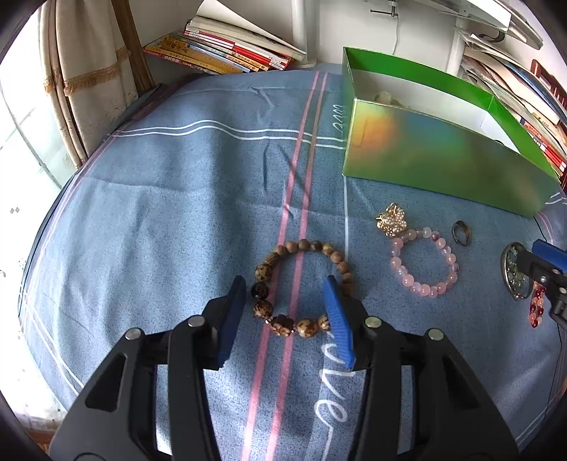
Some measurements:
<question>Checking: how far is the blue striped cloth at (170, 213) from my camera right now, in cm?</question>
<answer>17.0 centimetres.</answer>
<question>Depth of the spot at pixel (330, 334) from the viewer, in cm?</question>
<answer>11.3 centimetres.</answer>
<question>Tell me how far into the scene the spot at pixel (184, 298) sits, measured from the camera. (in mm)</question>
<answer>129 millimetres.</answer>
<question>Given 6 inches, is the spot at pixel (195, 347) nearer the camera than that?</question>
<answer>Yes.</answer>
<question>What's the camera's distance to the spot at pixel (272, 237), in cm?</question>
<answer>15.1 centimetres.</answer>
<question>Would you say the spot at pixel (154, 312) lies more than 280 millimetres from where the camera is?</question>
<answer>No.</answer>
